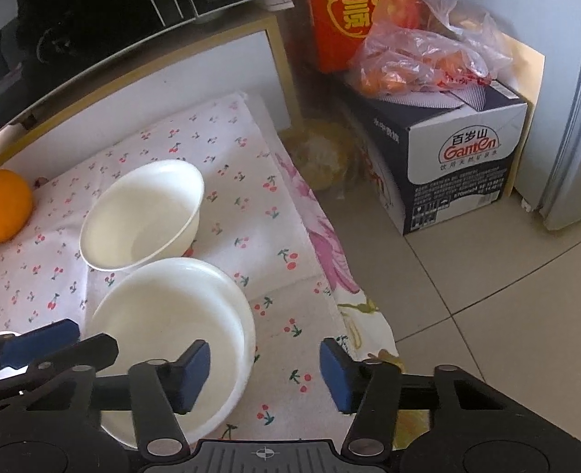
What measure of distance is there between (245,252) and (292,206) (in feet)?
0.17

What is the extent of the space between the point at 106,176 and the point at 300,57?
1.439ft

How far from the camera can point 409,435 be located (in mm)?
164

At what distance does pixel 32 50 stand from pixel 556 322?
2.834ft

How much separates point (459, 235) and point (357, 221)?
0.20 m

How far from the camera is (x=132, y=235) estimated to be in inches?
11.64

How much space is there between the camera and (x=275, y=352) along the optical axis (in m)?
0.20

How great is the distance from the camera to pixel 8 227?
0.34 metres

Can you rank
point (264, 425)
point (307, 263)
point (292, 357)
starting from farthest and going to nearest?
point (307, 263)
point (292, 357)
point (264, 425)

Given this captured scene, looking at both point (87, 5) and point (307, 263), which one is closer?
point (307, 263)

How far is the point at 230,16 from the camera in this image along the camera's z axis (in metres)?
0.41

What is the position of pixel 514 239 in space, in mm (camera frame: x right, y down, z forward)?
(437, -3, 568)

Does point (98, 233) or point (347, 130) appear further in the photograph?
point (347, 130)

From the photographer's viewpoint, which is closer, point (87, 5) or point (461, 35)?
point (87, 5)

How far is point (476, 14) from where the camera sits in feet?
1.29

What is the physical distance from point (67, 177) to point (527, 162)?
0.78 meters

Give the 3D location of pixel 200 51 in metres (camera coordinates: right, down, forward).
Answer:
(-0.113, -0.246, 0.396)

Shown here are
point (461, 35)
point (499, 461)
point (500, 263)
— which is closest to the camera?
point (499, 461)

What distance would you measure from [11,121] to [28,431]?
1.465 ft

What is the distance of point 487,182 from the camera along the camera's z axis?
56.8 centimetres

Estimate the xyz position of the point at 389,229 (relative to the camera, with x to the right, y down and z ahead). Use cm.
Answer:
(18.9, -1.5, 64.0)

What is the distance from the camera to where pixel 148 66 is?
38.5cm

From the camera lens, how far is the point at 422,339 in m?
0.50
